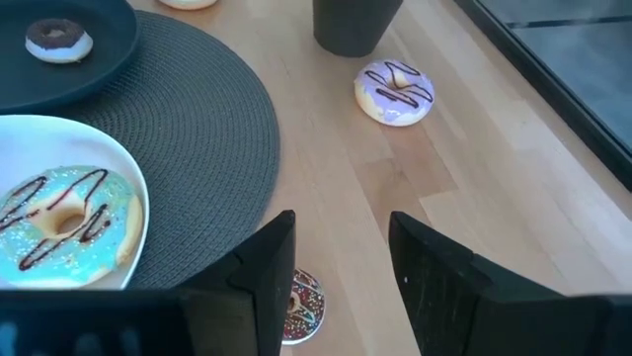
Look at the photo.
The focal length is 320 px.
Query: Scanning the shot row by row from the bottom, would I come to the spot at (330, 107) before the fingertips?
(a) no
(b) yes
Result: (a)
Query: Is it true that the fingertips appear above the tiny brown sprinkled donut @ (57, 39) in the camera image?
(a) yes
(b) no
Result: (b)
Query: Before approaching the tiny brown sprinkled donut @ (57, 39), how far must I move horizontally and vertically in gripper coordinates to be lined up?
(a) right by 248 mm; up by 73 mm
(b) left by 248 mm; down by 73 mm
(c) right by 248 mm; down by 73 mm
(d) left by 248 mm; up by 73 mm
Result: (d)
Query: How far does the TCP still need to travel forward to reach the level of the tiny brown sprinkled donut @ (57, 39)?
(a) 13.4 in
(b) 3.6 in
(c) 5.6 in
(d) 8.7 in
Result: (d)
